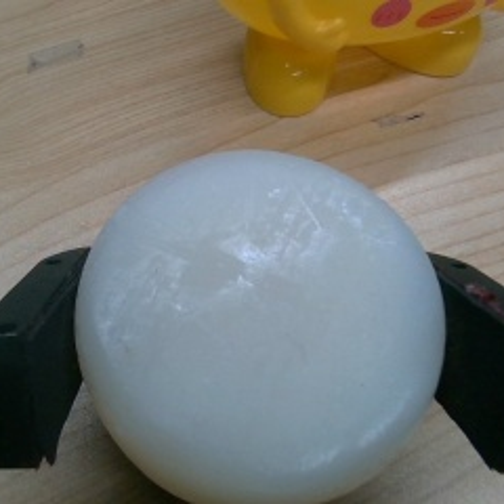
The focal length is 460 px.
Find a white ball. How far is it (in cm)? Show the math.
Position in the image: (261, 316)
Endpoints: (76, 327), (444, 327)
Size in the image = 444 − 76 = 368 px
Physical size ≈ 6.2 cm
Depth = focal length × physical size / size in the image = 460 × 6.2 / 368 = 7.8 cm
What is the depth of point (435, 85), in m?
0.17
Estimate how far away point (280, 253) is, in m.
0.07
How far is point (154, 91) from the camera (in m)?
0.16
